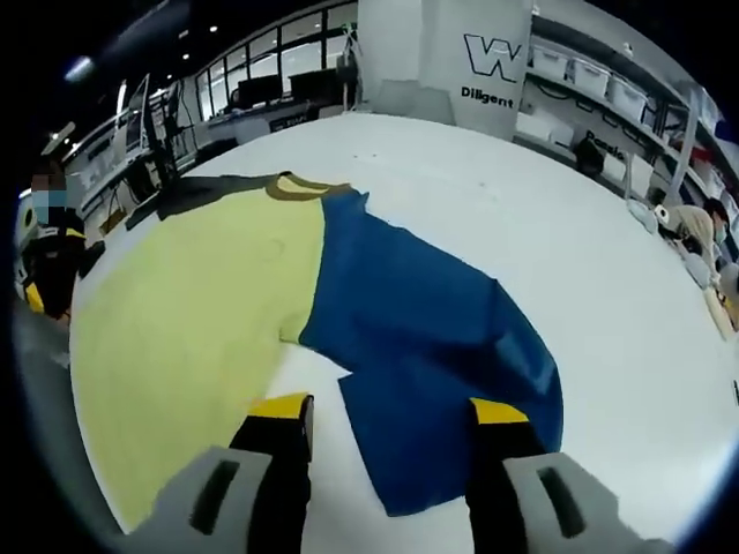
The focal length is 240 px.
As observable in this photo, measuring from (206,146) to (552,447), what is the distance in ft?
10.057

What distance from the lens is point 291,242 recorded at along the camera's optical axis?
0.217 m

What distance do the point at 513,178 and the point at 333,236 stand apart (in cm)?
37.7

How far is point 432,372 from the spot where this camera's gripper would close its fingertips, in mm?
21

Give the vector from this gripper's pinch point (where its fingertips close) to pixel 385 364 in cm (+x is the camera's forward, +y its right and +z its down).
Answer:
(1.3, -1.0, -1.1)

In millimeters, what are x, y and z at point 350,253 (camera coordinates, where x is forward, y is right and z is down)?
(205, -28, -31)

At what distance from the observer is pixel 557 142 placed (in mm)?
1345

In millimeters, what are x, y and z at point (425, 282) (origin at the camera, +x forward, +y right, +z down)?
(189, 33, -5)

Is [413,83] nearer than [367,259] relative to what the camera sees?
No

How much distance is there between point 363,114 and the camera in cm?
83.4

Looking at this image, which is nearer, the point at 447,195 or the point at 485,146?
the point at 447,195

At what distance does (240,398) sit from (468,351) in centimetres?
14.1

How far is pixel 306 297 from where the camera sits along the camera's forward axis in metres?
0.170

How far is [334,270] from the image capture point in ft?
0.625

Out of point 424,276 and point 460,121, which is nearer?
point 424,276

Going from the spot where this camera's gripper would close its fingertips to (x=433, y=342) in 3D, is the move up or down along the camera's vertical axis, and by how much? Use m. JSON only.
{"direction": "up", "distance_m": 0.022}

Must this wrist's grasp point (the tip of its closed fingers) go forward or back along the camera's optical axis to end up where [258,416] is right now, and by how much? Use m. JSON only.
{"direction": "back", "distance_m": 0.050}

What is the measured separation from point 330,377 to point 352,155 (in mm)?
410

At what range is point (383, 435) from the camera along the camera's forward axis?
0.373 ft

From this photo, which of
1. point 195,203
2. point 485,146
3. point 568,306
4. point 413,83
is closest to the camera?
point 568,306

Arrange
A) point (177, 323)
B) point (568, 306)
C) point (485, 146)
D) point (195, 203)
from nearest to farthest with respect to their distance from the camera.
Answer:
point (177, 323)
point (568, 306)
point (195, 203)
point (485, 146)

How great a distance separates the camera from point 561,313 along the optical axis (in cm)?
17.4

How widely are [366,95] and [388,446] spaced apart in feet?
8.476

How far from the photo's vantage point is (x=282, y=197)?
0.278 metres

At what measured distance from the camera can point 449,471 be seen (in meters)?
0.098

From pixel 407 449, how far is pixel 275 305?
131mm

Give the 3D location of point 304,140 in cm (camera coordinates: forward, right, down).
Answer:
(52.2, -20.6, -38.7)
